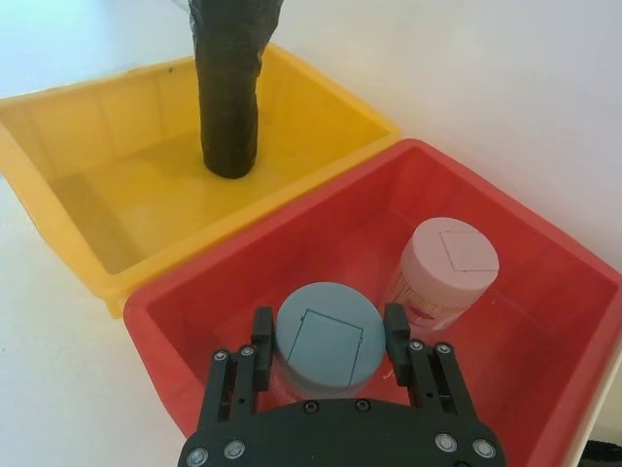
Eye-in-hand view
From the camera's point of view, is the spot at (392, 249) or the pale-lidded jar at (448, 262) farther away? Probably the spot at (392, 249).
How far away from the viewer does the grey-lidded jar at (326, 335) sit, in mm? I'd say 169 millimeters.
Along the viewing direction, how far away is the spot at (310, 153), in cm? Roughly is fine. Depth: 37 centimeters.
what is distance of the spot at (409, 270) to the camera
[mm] It's roughly 215 millimeters from the lens.
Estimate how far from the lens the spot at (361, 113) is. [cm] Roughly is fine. The depth is 31 centimeters.
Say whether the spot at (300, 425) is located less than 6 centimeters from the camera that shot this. no
